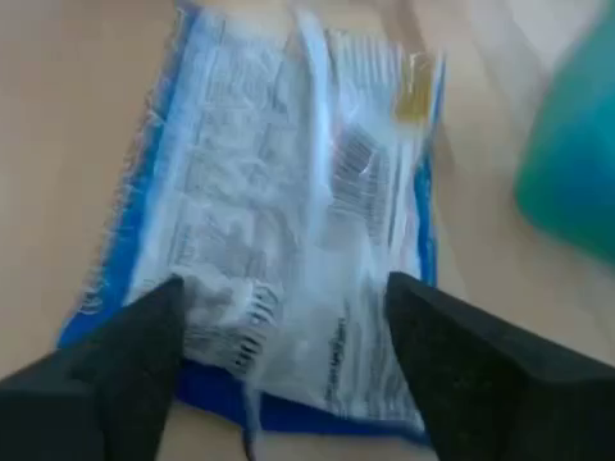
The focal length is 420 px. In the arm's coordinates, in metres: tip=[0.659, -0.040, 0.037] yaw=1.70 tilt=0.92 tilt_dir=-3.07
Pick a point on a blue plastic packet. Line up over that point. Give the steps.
Blue plastic packet: pixel (283, 219)
Spot straight below the gripper: (283, 312)
Error right in the picture ≈ 0.001 m
Error up in the picture ≈ 0.032 m
Picture right, in the arm's axes = (cos(yaw), sin(yaw)) = (cos(1.70), sin(1.70)) = (-0.129, 0.992)
Picture up, in the arm's axes = (-sin(yaw), cos(yaw)) = (-0.992, -0.129)
Move = error right · picture right + error up · picture up = 0.001 · (-0.129, 0.992) + 0.032 · (-0.992, -0.129) = (-0.032, -0.003) m
Goal = tip + move = (0.659, -0.040) + (-0.032, -0.003) = (0.627, -0.043) m
Distance to move = √((-0.032)² + (-0.003)²) = 0.032 m
Already lined up (within 0.02 m)? 0.032 ≥ 0.02, so no
